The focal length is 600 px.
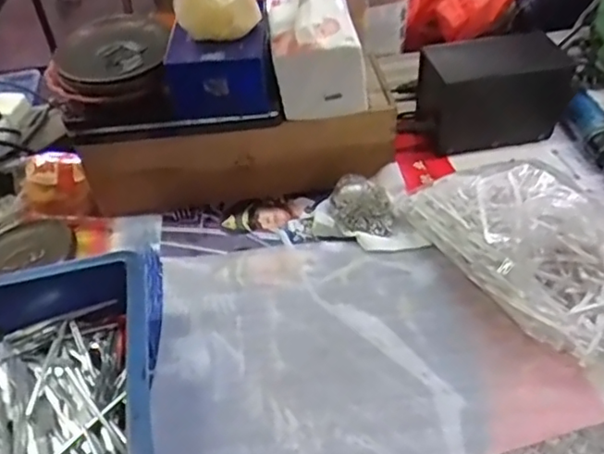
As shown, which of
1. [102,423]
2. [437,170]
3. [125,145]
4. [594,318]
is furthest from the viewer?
[437,170]

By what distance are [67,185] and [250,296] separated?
25.0cm

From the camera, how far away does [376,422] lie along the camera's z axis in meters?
0.469

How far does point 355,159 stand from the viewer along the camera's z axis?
0.678m

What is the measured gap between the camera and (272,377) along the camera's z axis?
0.517 m

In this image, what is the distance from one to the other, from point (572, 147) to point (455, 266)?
275 mm

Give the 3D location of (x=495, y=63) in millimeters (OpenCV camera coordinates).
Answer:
(239, -201, 742)

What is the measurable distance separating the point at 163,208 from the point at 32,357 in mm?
250

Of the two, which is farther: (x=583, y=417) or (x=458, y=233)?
(x=458, y=233)

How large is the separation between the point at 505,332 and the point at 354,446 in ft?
0.563

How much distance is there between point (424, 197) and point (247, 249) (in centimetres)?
19.2

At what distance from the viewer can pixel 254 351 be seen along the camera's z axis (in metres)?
0.537

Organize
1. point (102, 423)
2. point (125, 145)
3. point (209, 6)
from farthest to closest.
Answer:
point (125, 145), point (209, 6), point (102, 423)

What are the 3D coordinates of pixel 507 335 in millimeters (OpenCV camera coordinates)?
(180, 95, 520)

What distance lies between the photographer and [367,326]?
1.785ft

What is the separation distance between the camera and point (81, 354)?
1.716 feet

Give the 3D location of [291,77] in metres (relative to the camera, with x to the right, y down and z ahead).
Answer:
(-0.010, -0.149, 0.606)

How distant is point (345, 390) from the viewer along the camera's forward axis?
19.70 inches

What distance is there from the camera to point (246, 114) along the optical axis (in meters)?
0.622

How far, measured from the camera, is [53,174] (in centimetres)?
67.5

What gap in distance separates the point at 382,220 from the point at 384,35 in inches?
17.89

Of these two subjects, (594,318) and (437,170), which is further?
(437,170)

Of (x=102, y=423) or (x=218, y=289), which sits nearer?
(x=102, y=423)
